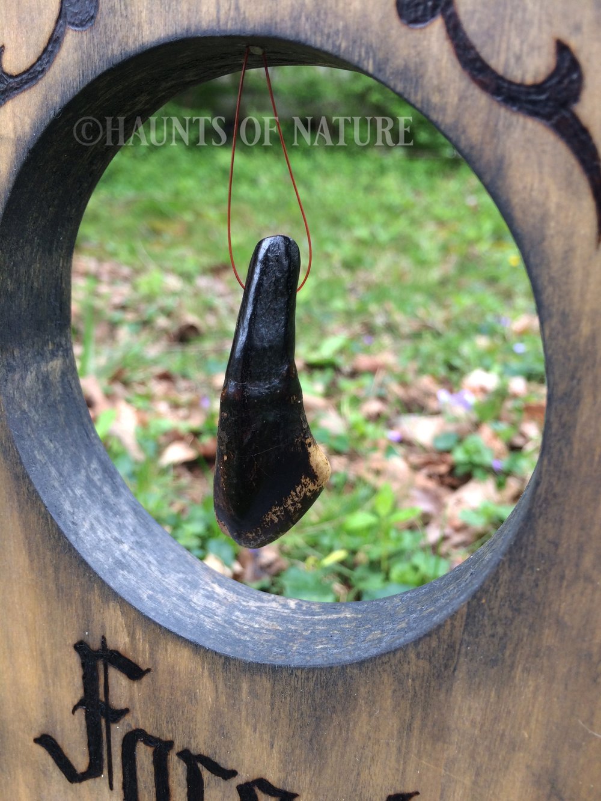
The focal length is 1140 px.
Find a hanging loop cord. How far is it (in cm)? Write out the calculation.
Position in the image: (288, 163)
Edges: (247, 47), (297, 290)
Apparent size = √((297 − 247)² + (290 − 47)²) = 248 px
Real size ≈ 3.5 cm
Distance = focal length × real size ÷ apparent size = 1140 × 3.5 ÷ 248 = 16.1 cm
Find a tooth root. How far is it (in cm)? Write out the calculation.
Position in the image: (266, 409)
Edges: (259, 546), (273, 236)
Apparent size = √((273 − 259)² + (546 − 236)²) = 310 px
Real size ≈ 4.5 cm
Distance = focal length × real size ÷ apparent size = 1140 × 4.5 ÷ 310 = 16.5 cm
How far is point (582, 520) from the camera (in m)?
0.14
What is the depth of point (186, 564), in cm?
17.6
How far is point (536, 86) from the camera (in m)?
0.13
